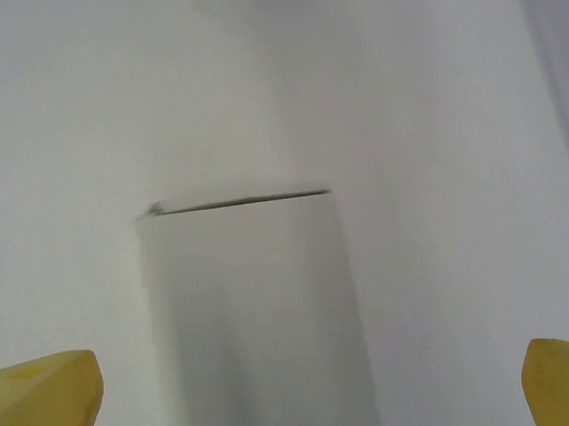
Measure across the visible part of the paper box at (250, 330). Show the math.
Physical span ≈ 12.8 cm
Edge pixels: (161, 349), (358, 308)
Apparent span = √((358 − 161)² + (349 − 308)²) = 201 px
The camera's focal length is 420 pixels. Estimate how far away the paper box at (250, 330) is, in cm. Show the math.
Depth = focal length × physical span ÷ apparent span = 420 × 12.8 ÷ 201 = 26.7 cm
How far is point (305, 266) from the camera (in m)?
0.273
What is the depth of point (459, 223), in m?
0.345
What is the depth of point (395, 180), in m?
0.322
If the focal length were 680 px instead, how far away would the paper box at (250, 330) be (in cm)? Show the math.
Depth = focal length × physical span ÷ apparent span = 680 × 12.8 ÷ 201 = 43.3 cm
